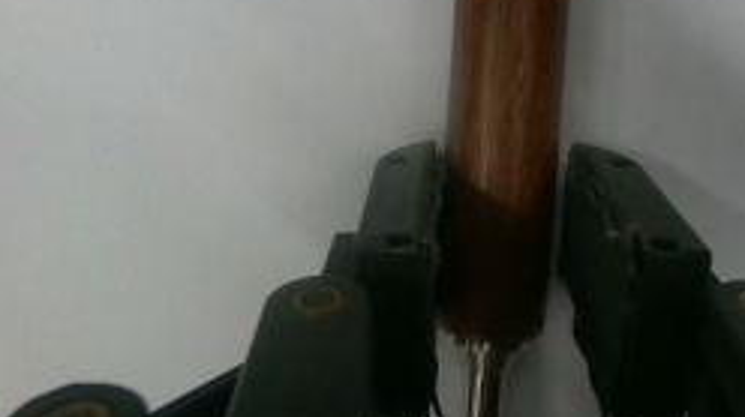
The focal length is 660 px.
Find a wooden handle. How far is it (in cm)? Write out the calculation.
Pixel: (509, 67)
Edges: (453, 73), (561, 81)
Size in pixels = sqrt((561 - 453)^2 + (81 - 73)^2) = 108 px
Real size: about 1.5 cm
Depth = focal length * real size / size in pixels = 660 * 1.5 / 108 = 9.2 cm
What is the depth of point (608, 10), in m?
0.11
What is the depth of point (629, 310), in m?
0.07
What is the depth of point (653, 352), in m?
0.07
